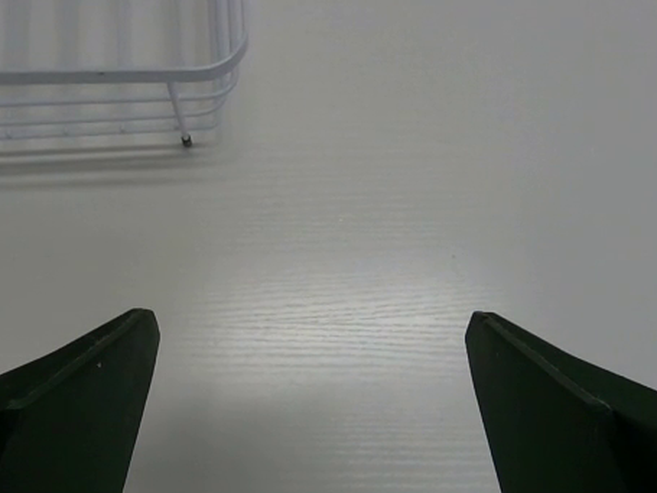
Estimate the camera's range to the spot at pixel <36, 227>.
Answer: about 30.9 cm
So is the spot at pixel <10, 362> further from the camera than 20 cm, would you say? Write 1 for yes and 0 for no.
Answer: 1
Report the depth value at the spot at pixel <572, 26>.
Answer: about 38.9 cm
Work out how far the spot at pixel <572, 26> is from the spot at pixel <162, 90>.
Answer: about 27.8 cm
How far does the camera sit from the spot at pixel <162, 90>?
Answer: about 33.7 cm
